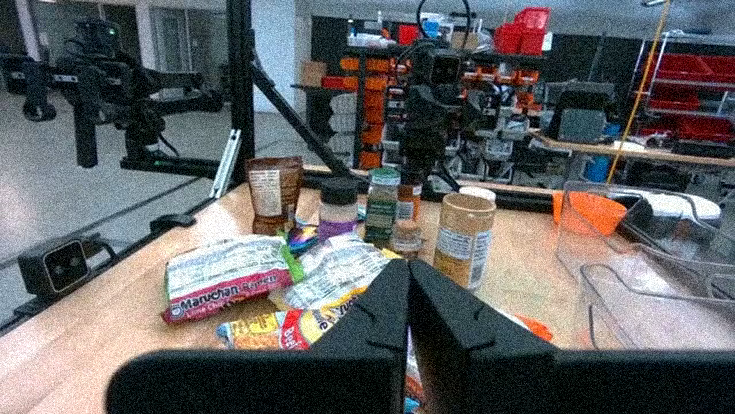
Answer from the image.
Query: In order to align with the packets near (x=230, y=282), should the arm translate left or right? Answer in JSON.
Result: {"estimate": "left"}
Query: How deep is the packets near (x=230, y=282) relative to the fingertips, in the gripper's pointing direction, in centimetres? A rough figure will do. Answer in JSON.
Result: {"estimate_cm": 21}
